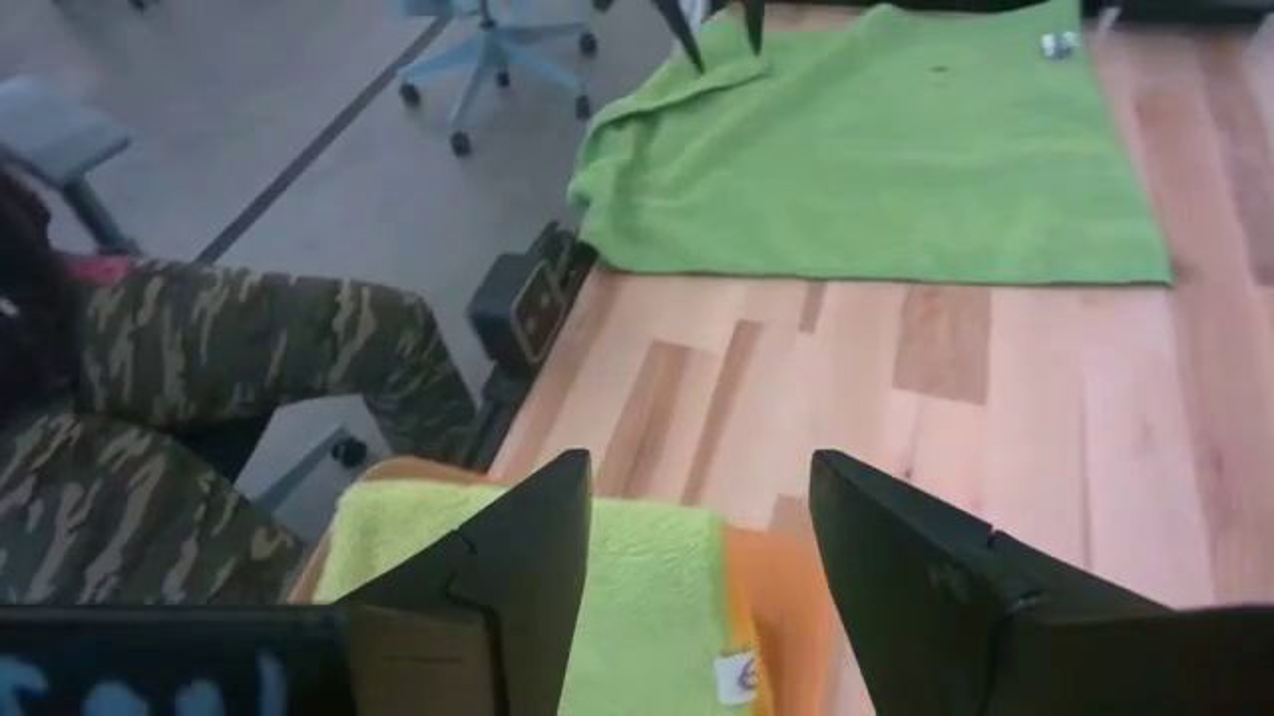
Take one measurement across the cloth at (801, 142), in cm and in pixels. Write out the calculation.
Real size ≈ 36.4 cm
Edges: (586, 142), (1119, 142)
Size in the image = 1119 − 586 = 533 px
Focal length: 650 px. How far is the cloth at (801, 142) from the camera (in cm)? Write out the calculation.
Depth = focal length × real size ÷ size in the image = 650 × 36.4 ÷ 533 = 44.4 cm
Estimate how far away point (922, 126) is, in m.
0.456
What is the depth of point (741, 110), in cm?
48.8
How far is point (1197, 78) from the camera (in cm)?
46.0
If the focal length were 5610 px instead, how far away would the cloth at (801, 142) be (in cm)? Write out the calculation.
Depth = focal length × real size ÷ size in the image = 5610 × 36.4 ÷ 533 = 383.1 cm
